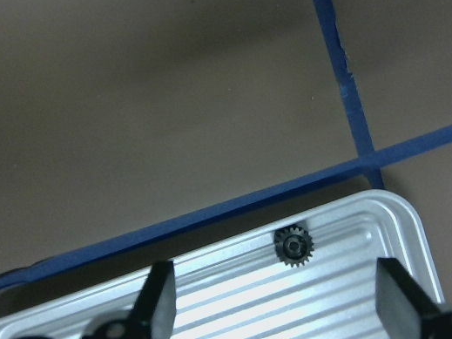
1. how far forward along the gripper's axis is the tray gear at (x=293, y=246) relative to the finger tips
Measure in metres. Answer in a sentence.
Depth-wise, along the approach, the tray gear at (x=293, y=246) lies in front of the fingers by 0.059 m.
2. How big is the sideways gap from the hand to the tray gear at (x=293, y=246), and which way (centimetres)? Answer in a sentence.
Relative to the jaws, the side-to-side position of the tray gear at (x=293, y=246) is 1.5 cm to the right.
